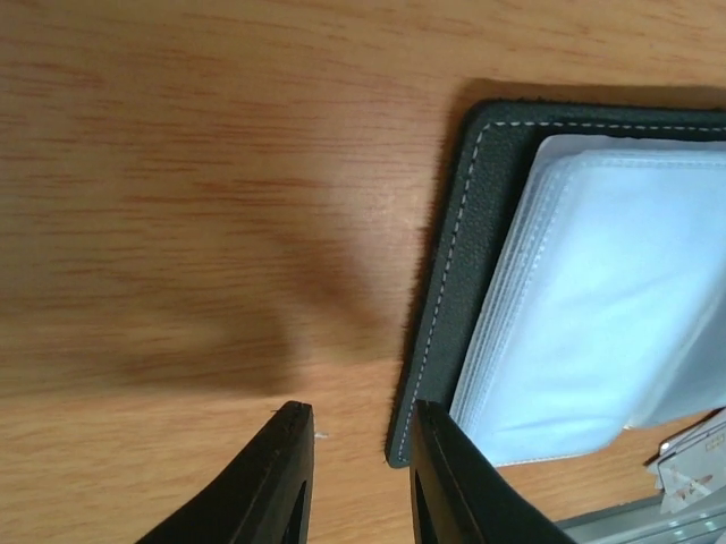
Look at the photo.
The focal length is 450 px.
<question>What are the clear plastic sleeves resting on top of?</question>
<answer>A dark stitched cover</answer>
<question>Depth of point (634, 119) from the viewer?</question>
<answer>approximately 8.1 cm</answer>
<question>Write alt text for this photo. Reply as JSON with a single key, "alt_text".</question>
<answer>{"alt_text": "Two black gripper fingers above a wooden surface, beside a dark stitched holder with clear plastic sleeves."}</answer>
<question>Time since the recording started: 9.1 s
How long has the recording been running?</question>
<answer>9.1 s</answer>
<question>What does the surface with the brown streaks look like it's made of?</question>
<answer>Wood</answer>
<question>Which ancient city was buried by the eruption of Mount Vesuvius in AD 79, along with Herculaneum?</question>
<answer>Pompeii</answer>
